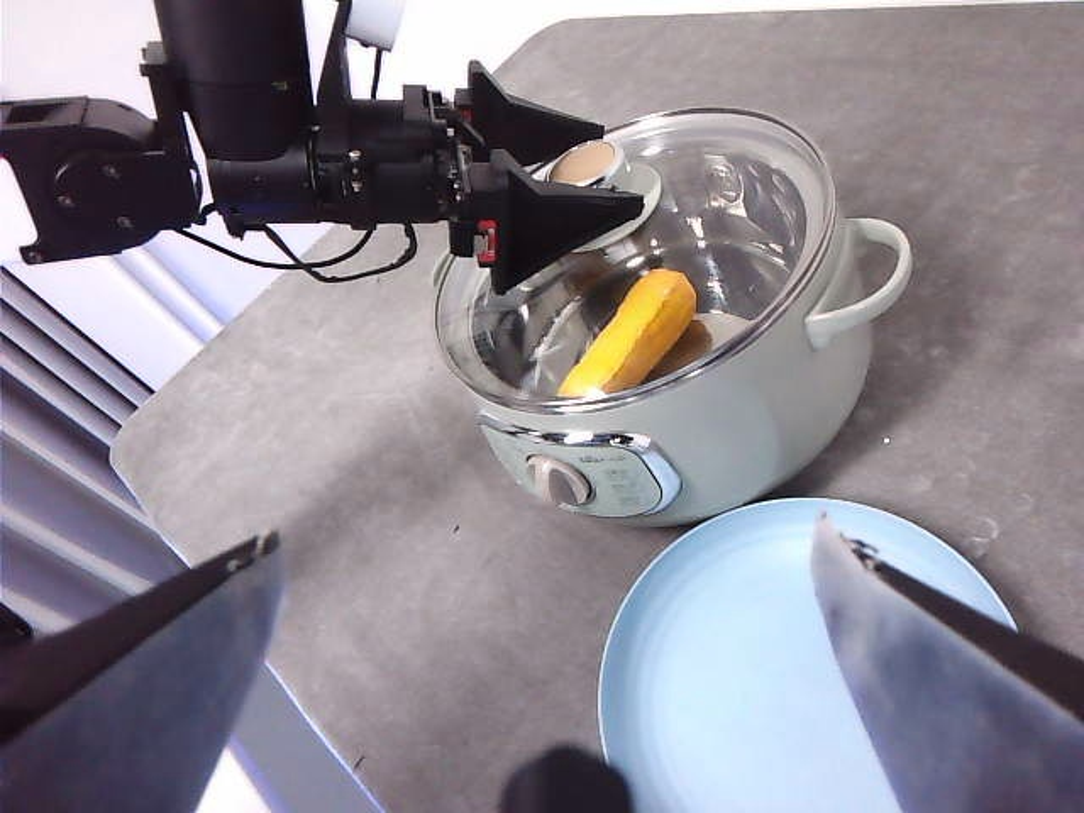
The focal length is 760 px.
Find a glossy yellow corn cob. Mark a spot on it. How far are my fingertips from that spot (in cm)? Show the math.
Where the fingertips would meet: pixel (554, 551), depth ≈ 13.4 cm
Glossy yellow corn cob: pixel (652, 317), depth ≈ 47.0 cm
Ahead = object depth - fingertip depth = 47.0 - 13.4 = 33.6 cm
Right of the fingertips ≈ 6.0 cm
Down from the fingertips ≈ -7.9 cm
Distance = √(ahead² + right² + down²) = √(33.6² + 6.0² + (-7.9)²) = 35.0 cm
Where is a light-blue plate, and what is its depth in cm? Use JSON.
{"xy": [729, 712], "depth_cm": 5.9}
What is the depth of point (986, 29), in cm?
63.4
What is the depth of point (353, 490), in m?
0.614
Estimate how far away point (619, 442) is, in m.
0.382
